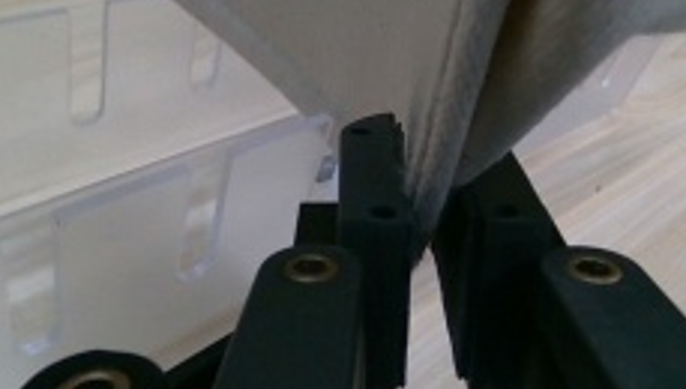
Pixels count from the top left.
Is it the case that the spot at pixel (259, 109) is closer to the camera than the spot at pixel (402, 279)?
Nope

If you measured from the camera, would the spot at pixel (426, 336) or the spot at pixel (636, 222) be closer?
The spot at pixel (426, 336)

please estimate depth for the spot at pixel (46, 276)
[millimetres]
Roughly 130 millimeters

